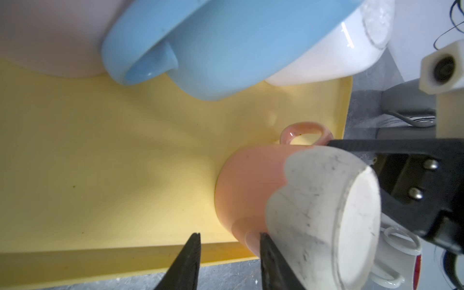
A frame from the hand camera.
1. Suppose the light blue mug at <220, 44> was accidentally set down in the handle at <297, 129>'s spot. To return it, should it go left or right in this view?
left
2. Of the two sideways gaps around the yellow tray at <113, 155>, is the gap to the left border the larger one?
no
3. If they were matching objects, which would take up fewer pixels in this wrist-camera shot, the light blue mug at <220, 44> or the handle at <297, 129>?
the handle
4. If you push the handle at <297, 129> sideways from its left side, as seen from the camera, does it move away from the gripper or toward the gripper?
away from the gripper
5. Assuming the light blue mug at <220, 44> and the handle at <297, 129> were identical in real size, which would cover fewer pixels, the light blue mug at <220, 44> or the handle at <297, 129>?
the handle
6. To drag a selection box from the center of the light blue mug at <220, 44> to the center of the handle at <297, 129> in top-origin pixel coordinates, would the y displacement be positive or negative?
positive
